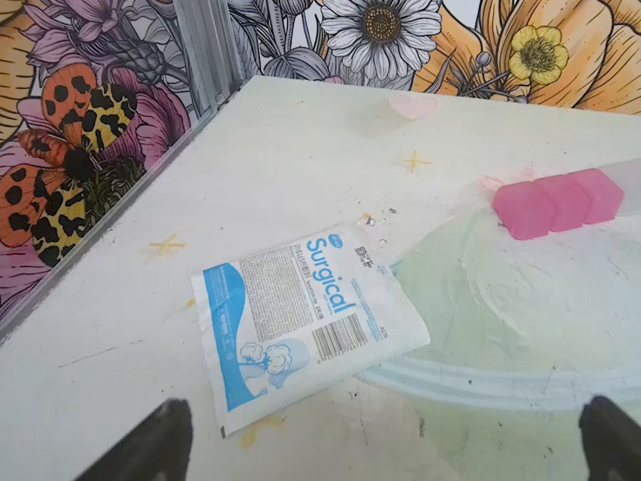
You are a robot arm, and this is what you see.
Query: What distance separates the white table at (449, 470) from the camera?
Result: ~0.181 meters
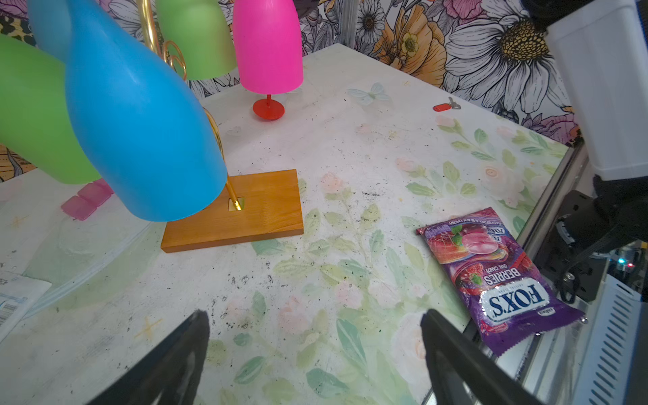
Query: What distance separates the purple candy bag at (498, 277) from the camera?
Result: ~0.302 meters
